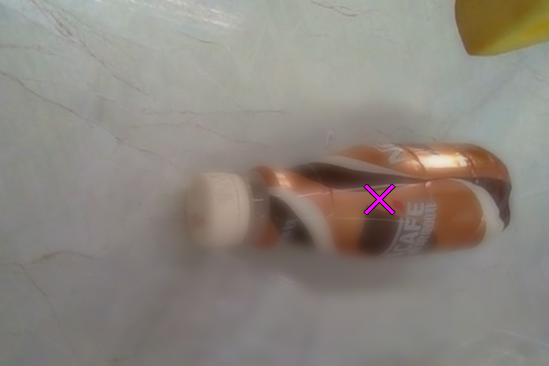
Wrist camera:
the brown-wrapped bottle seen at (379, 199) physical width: 5.1 centimeters
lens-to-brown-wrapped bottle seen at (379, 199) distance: 22.0 centimeters
